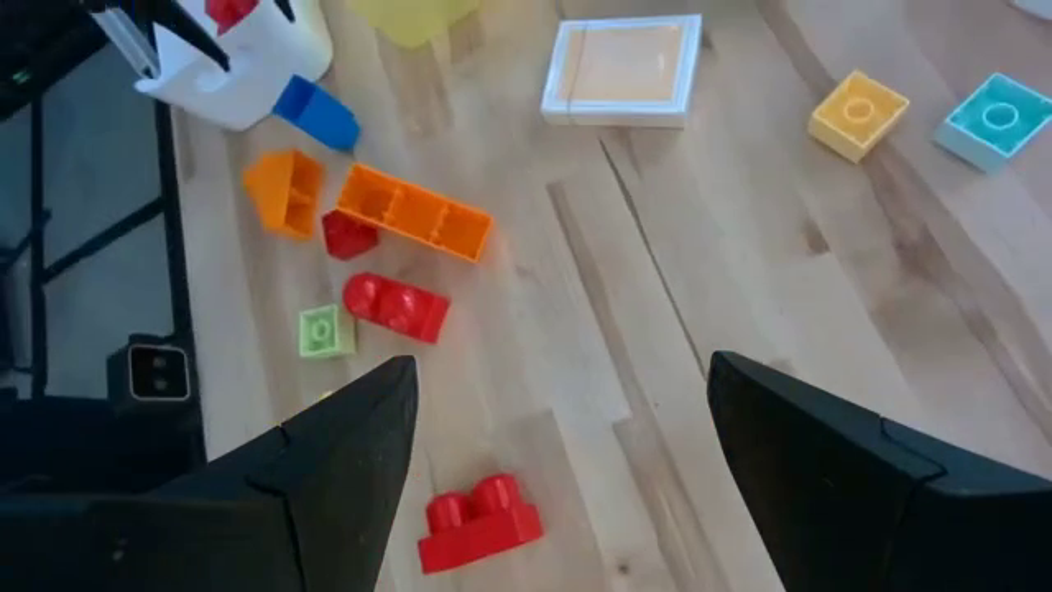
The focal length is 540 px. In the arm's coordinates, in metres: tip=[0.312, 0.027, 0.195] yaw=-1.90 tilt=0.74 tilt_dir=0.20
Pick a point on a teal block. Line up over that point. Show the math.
Teal block: pixel (998, 120)
Going straight down, the gripper lands at: (698, 416)
Error right in the image: about 0.150 m
Error up in the image: about 0.136 m
Image right, in the arm's axes = (cos(yaw), sin(yaw)) = (cos(-1.90), sin(-1.90)) = (-0.323, -0.946)
Image up, in the arm's axes = (-sin(yaw), cos(yaw)) = (0.946, -0.323)
Move = error right * image right + error up * image up = 0.150 * (-0.323, -0.946) + 0.136 * (0.946, -0.323) = (0.080, -0.186) m
Target = tip + move = (0.312, 0.027) + (0.080, -0.186) = (0.392, -0.159) m
Length of the move = sqrt(0.080^2 + (-0.186)^2) = 0.202 m
Lined up to begin with (within 0.02 m)? 0.202 >= 0.02, so no
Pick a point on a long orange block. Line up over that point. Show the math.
Long orange block: pixel (416, 212)
Going straight down, the gripper lands at: (698, 416)
Error right in the image: about -0.160 m
Error up in the image: about 0.129 m
Image right, in the arm's axes = (cos(yaw), sin(yaw)) = (cos(-1.90), sin(-1.90)) = (-0.323, -0.946)
Image up, in the arm's axes = (-sin(yaw), cos(yaw)) = (0.946, -0.323)
Move = error right * image right + error up * image up = -0.160 * (-0.323, -0.946) + 0.129 * (0.946, -0.323) = (0.174, 0.110) m
Target = tip + move = (0.312, 0.027) + (0.174, 0.110) = (0.486, 0.137) m
Length of the move = sqrt(0.174^2 + 0.110^2) = 0.206 m
Lined up to begin with (within 0.02 m)? 0.206 >= 0.02, so no
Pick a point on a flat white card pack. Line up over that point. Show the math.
Flat white card pack: pixel (622, 69)
Going straight down, the gripper lands at: (698, 416)
Error right in the image: about -0.027 m
Error up in the image: about 0.208 m
Image right, in the arm's axes = (cos(yaw), sin(yaw)) = (cos(-1.90), sin(-1.90)) = (-0.323, -0.946)
Image up, in the arm's axes = (-sin(yaw), cos(yaw)) = (0.946, -0.323)
Move = error right * image right + error up * image up = -0.027 * (-0.323, -0.946) + 0.208 * (0.946, -0.323) = (0.205, -0.042) m
Target = tip + move = (0.312, 0.027) + (0.205, -0.042) = (0.517, -0.015) m
Length of the move = sqrt(0.205^2 + (-0.042)^2) = 0.209 m
Lined up to begin with (within 0.02 m)? 0.209 >= 0.02, so no
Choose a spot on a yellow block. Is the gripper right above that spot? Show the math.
Yellow block: pixel (857, 114)
Going straight down, the gripper lands at: (698, 416)
Error right in the image: about 0.092 m
Error up in the image: about 0.150 m
Image right, in the arm's axes = (cos(yaw), sin(yaw)) = (cos(-1.90), sin(-1.90)) = (-0.323, -0.946)
Image up, in the arm's axes = (-sin(yaw), cos(yaw)) = (0.946, -0.323)
Move = error right * image right + error up * image up = 0.092 * (-0.323, -0.946) + 0.150 * (0.946, -0.323) = (0.112, -0.135) m
Target = tip + move = (0.312, 0.027) + (0.112, -0.135) = (0.424, -0.108) m
Length of the move = sqrt(0.112^2 + (-0.135)^2) = 0.175 m
Lined up (within 0.02 m)? 0.175 >= 0.02, so no
